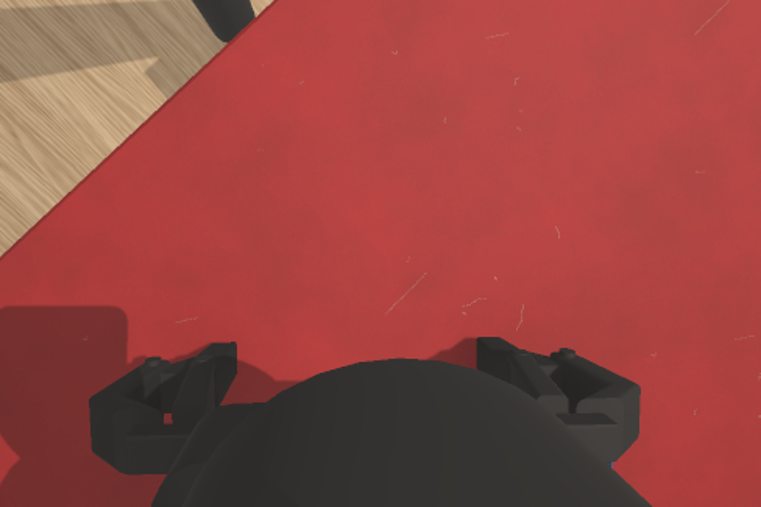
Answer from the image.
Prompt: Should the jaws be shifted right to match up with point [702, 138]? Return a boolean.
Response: true

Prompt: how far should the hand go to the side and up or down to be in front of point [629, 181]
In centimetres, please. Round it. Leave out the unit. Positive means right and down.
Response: [10, -6]

